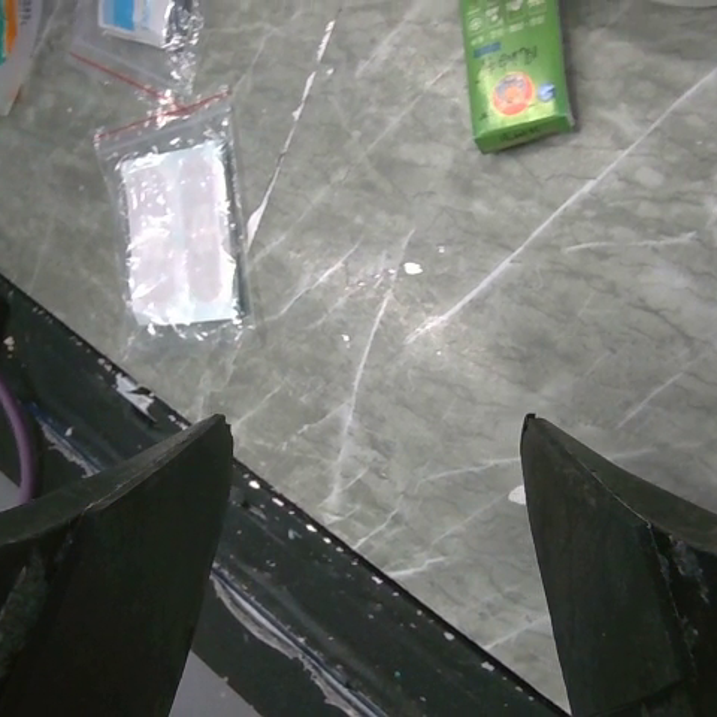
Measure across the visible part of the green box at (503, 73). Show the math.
Actual size ~ 3.5 cm
Opposite edges: (468, 77), (564, 67)
Size in the image = sqrt((564 - 468)**2 + (77 - 67)**2) = 97 px
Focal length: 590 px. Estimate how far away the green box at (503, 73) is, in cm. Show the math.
Depth = focal length * actual size / size in the image = 590 * 3.5 / 97 = 21.3 cm
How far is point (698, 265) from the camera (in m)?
0.208
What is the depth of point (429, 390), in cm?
25.8
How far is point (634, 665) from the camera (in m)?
0.078
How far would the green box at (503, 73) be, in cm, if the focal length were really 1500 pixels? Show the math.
Depth = focal length * actual size / size in the image = 1500 * 3.5 / 97 = 54.1 cm
